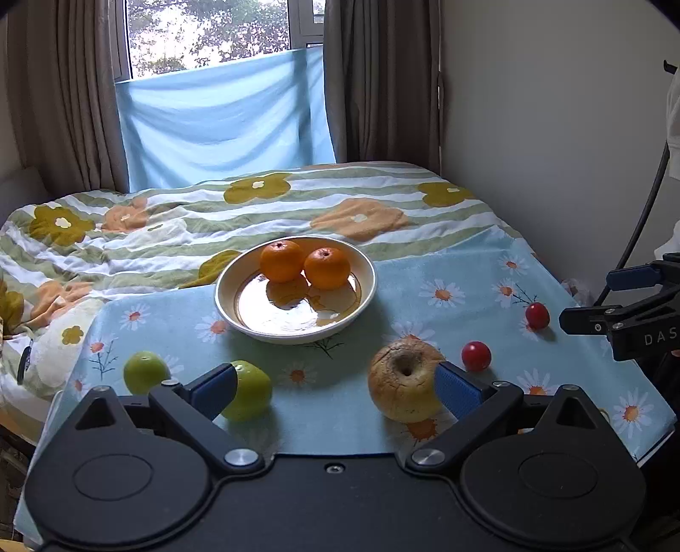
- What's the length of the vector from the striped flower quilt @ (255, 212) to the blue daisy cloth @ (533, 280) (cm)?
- approximately 86.8 centimeters
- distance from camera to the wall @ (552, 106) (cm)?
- approximately 68.3 centimeters
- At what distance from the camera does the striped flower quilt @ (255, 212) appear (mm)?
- approximately 1020 millimeters
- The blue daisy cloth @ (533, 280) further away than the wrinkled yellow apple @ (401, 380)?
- yes
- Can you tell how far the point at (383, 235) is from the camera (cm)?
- approximately 86.9 centimeters
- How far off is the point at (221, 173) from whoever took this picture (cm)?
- approximately 152.4 centimeters
